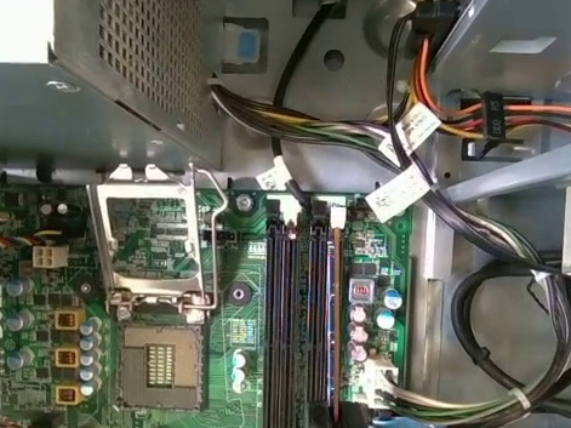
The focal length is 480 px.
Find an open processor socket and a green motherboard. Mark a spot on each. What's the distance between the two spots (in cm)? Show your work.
Open processor socket: at (158, 374), depth: about 23.5 cm
Green motherboard: at (234, 374), depth: about 23.1 cm
Gap across the image: about 3.8 cm
Depth gap = 23.5 - 23.1 = 0.4 cm
Distance = sqrt(gap across the image^2 + depth gap^2) = sqrt(3.8^2 + 0.4^2) = 3.8 cm
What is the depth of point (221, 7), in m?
0.223
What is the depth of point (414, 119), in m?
0.193
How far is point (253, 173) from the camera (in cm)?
23.7
